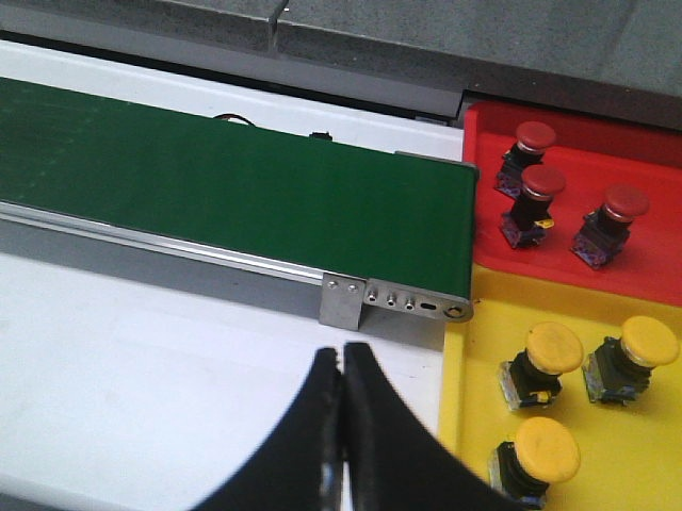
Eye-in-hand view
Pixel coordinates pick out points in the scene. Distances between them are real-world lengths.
How long would a straight line from point [489, 89] to point [373, 42] be?
Close to 13.8 cm.
Find the depth of point [489, 89].
Its depth is about 57.9 cm.
depth of point [114, 79]
Roughly 64.1 cm from the viewpoint.
Tell me which of point [289, 122] and point [279, 485] is more distant from the lens.
Point [289, 122], it's more distant.
how far between point [114, 79] and point [302, 52]
I get 23.5 cm.
I'd like the distance from the camera to point [302, 52].
Depth: 59.5 cm.
